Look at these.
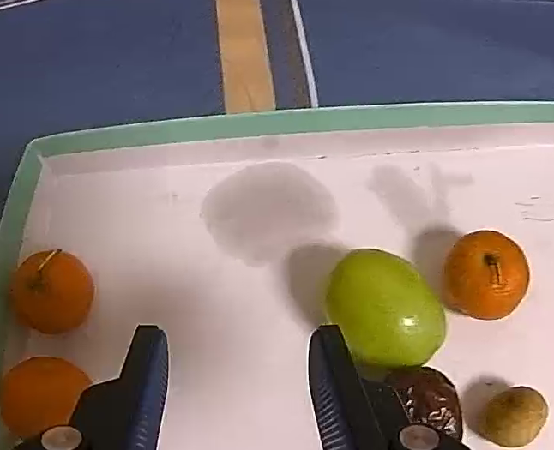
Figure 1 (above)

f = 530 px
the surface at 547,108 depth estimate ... 22.6cm
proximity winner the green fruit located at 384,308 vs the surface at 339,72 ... The green fruit located at 384,308
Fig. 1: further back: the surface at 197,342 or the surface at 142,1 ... The surface at 142,1
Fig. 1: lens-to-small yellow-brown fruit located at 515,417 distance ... 17.2cm
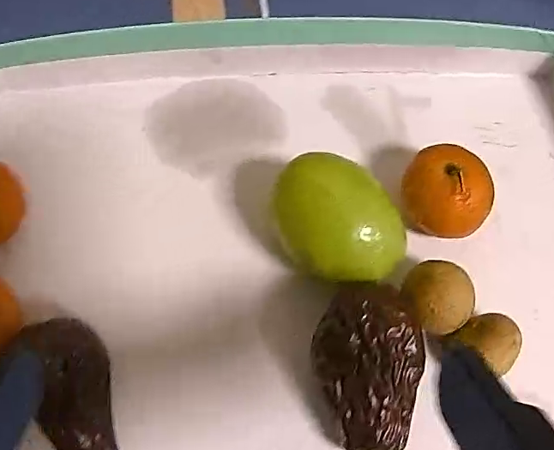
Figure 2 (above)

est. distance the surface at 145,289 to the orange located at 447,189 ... 11.4cm
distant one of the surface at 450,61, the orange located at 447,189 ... The surface at 450,61
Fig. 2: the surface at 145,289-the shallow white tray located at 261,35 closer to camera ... The surface at 145,289
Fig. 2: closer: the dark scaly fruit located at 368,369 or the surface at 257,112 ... The dark scaly fruit located at 368,369
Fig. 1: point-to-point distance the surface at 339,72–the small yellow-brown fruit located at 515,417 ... 18.9cm
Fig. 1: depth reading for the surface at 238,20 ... 29.1cm
